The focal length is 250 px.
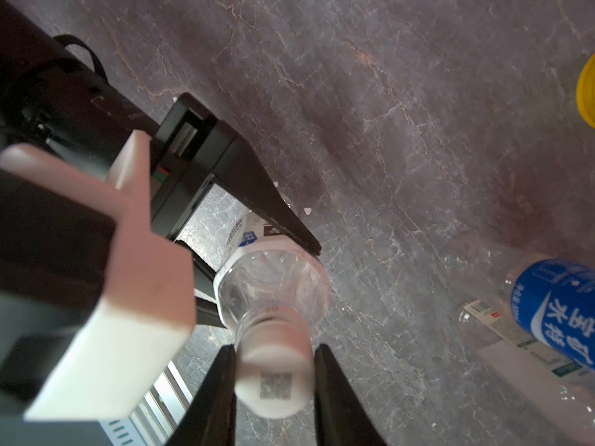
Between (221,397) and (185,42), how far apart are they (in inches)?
12.38

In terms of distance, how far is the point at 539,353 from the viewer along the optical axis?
250 millimetres

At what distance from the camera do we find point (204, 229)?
294mm

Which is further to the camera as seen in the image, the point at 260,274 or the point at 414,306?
the point at 414,306

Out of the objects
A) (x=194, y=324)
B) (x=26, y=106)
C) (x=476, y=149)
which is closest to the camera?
(x=194, y=324)

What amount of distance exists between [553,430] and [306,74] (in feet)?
1.801

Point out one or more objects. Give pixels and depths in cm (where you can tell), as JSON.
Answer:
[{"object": "small white cap", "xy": [275, 386], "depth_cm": 8.6}, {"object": "white-labelled bottle", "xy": [268, 282]}]

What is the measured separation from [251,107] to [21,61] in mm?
204

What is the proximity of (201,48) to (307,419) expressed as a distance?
45.3 cm

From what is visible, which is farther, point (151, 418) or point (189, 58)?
point (151, 418)

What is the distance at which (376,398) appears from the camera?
13.89 inches

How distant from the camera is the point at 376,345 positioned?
34.0 cm

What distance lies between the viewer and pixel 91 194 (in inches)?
2.22

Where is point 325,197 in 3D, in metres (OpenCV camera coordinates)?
(0.032, -0.029, 0.302)

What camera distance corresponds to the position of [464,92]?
0.298 metres

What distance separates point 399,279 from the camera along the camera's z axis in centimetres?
32.8

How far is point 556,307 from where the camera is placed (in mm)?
200

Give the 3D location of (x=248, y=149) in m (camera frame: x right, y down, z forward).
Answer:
(-0.022, -0.031, 0.110)
